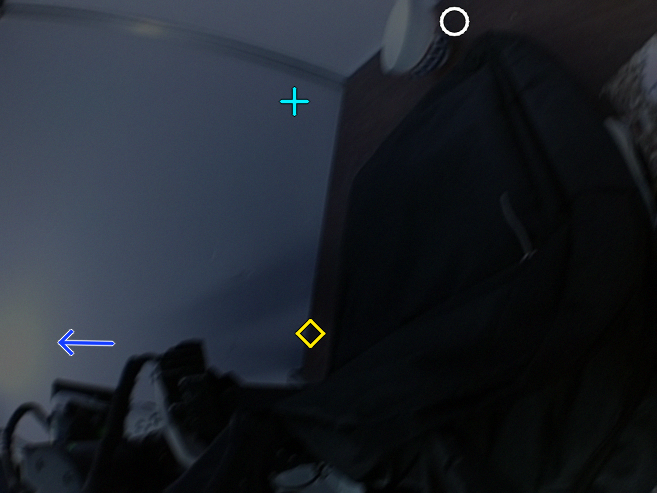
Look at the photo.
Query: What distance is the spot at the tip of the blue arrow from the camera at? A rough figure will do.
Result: Approx. 54 cm.
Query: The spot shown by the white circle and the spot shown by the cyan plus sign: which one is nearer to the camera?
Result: The spot shown by the white circle.
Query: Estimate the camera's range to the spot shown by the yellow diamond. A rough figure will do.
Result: Approx. 72 cm.
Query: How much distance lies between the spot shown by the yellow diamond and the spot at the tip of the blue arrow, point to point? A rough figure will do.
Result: Approx. 54 cm.
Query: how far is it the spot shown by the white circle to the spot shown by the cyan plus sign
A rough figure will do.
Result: Approx. 45 cm.
